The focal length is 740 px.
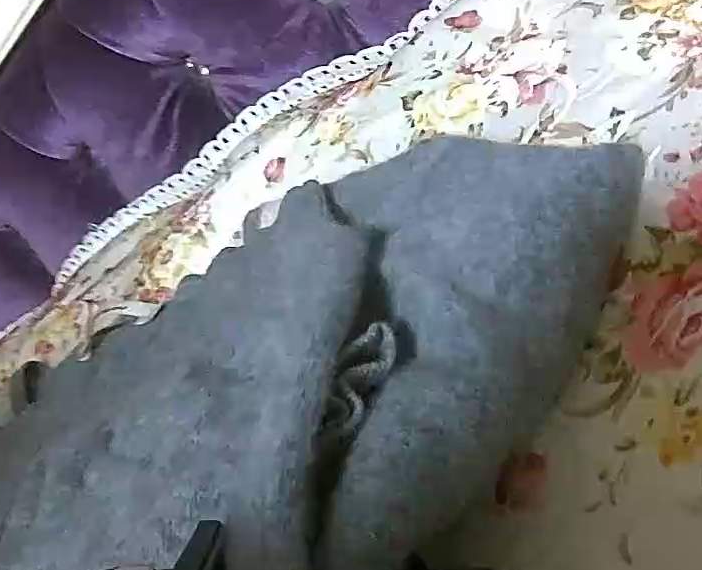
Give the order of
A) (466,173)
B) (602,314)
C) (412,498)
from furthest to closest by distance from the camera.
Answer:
(466,173)
(602,314)
(412,498)

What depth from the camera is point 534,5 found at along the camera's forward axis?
0.263 metres

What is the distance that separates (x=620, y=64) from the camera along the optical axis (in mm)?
211

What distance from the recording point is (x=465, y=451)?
0.130 metres

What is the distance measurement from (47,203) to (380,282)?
0.361 meters

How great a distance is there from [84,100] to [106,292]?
0.445 feet

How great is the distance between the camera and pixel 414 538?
4.78 inches

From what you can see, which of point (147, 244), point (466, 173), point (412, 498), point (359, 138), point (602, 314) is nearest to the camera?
point (412, 498)

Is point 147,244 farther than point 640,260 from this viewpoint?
Yes

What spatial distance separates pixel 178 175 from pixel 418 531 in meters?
0.335

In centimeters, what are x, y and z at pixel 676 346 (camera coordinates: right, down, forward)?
(6.4, 1.1, 13.7)

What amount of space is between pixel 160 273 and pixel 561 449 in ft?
0.740

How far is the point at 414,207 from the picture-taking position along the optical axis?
7.51 inches

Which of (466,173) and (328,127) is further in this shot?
(328,127)

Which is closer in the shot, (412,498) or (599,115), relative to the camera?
(412,498)

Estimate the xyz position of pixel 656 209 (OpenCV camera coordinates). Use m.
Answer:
(0.071, -0.019, 0.164)

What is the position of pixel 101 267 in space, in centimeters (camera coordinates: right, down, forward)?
(-14.2, -1.2, 41.3)

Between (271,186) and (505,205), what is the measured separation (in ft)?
0.533

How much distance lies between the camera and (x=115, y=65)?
0.400m

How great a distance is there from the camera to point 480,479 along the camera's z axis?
0.130m

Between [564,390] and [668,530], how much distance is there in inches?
1.47

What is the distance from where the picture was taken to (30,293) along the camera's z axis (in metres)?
0.513

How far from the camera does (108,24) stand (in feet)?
1.275
